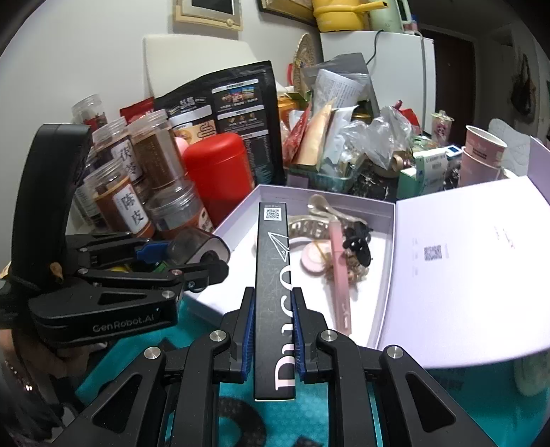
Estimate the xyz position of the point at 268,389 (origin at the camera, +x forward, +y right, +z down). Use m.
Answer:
(0.072, -0.003, 0.069)

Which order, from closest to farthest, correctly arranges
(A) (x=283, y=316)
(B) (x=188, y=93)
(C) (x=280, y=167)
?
1. (A) (x=283, y=316)
2. (B) (x=188, y=93)
3. (C) (x=280, y=167)

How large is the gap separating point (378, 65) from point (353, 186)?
0.709 metres

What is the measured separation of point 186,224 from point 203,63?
1.370 feet

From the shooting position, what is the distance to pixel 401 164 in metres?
0.396

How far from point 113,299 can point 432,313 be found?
8.37 inches

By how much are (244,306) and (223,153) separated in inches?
9.78

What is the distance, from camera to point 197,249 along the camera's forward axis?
0.496ft

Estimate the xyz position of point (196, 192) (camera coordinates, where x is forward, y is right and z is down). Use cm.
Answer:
(29.8, -11.3, -4.6)

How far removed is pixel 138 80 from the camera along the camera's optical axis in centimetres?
31.3

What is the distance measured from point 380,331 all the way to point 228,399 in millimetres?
160

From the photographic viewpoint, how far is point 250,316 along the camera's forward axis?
9.1 cm

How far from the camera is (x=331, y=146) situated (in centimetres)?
39.6

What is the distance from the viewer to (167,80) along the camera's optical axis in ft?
1.151

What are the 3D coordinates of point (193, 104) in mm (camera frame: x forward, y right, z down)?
(348, -153, -229)

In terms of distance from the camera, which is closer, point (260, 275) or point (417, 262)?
point (260, 275)

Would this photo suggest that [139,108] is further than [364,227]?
Yes

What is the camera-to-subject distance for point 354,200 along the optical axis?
301 mm

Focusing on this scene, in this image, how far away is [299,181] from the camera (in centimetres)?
43.4

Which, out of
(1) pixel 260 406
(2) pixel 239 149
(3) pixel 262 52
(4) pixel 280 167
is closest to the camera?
(1) pixel 260 406

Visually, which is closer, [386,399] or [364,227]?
[386,399]

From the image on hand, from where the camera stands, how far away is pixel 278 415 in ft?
0.473

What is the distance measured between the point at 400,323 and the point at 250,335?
0.129 meters
